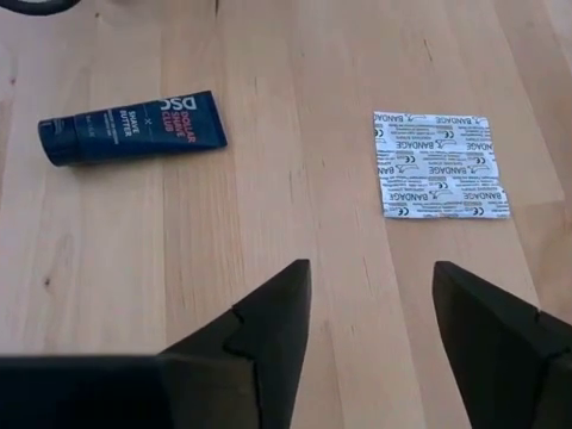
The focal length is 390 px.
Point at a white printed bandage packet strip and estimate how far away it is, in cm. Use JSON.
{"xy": [435, 155], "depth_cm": 28.2}
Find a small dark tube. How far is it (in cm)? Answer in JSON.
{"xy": [171, 125], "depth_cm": 25.1}
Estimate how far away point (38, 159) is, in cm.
24.6
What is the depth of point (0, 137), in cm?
24.8
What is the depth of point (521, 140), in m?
0.296
